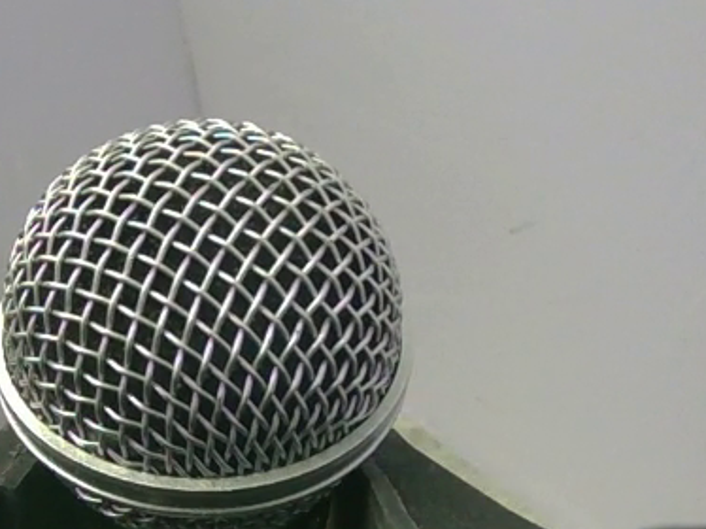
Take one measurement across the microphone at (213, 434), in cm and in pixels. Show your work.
Real size ≈ 4.1 cm
Edge pixels: (17, 434), (386, 434)
Size in pixels = 386 - 17 = 369 px
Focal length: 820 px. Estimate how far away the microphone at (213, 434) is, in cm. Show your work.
Distance = focal length * real size / size in pixels = 820 * 4.1 / 369 = 9.1 cm
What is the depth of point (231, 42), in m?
0.603
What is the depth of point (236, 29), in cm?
59.4
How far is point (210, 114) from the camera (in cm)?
68.3
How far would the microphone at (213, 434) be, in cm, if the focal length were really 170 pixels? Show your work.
Distance = focal length * real size / size in pixels = 170 * 4.1 / 369 = 1.9 cm
